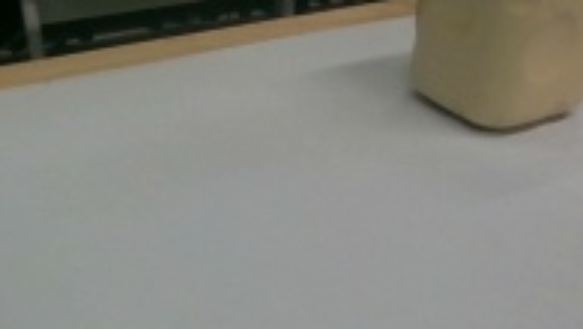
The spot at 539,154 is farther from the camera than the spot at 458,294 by 103 mm.
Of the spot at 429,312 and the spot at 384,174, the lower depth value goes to the spot at 429,312.
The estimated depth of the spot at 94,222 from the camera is 292 mm.
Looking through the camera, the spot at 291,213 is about 305 mm away.
